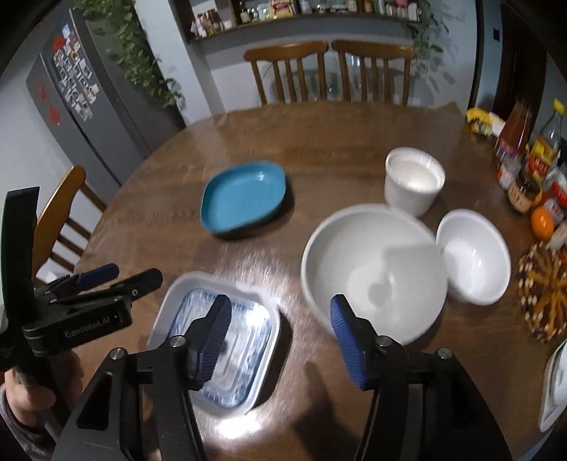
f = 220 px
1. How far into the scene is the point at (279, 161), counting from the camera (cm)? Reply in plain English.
The distance between the lens and the point at (279, 161) is 37.4 cm.
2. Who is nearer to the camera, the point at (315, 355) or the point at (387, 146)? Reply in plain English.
Checking the point at (315, 355) against the point at (387, 146), the one with less depth is the point at (315, 355).
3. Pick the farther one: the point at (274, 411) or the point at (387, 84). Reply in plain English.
Between the point at (274, 411) and the point at (387, 84), the object deeper in the scene is the point at (387, 84).
